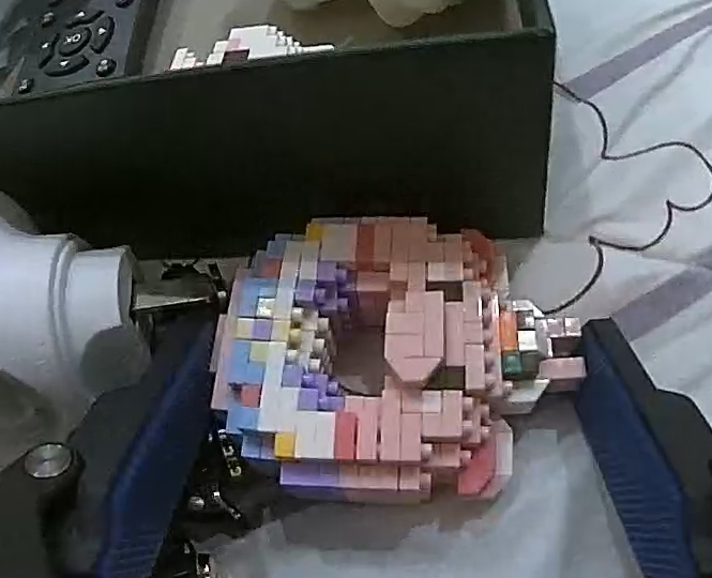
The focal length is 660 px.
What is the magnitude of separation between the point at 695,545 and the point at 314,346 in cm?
6.5

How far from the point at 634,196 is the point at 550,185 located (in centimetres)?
1.9

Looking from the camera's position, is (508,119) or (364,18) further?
(364,18)

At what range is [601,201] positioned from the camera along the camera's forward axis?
135mm

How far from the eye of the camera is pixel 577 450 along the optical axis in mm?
113

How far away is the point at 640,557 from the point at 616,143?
0.10 meters

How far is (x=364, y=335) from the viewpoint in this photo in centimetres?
12.3

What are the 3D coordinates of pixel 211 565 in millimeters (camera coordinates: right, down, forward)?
(-27, 52, 114)

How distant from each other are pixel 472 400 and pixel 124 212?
0.258 ft

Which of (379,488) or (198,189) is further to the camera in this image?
(198,189)

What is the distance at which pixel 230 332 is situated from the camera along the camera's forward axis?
109 millimetres

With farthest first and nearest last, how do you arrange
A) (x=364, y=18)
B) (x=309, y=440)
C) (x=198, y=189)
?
(x=364, y=18) > (x=198, y=189) > (x=309, y=440)

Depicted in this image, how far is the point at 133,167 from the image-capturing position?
0.12 meters

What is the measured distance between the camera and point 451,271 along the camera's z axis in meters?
0.11

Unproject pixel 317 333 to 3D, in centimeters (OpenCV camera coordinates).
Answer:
(-0.6, 0.7, 11.0)

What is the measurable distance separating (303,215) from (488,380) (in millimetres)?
49

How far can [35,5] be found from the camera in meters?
0.20

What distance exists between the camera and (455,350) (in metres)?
0.11

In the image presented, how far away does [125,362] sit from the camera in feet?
0.40

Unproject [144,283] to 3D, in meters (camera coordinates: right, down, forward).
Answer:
(-0.048, 0.000, 0.144)

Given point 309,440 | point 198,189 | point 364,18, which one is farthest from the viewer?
point 364,18
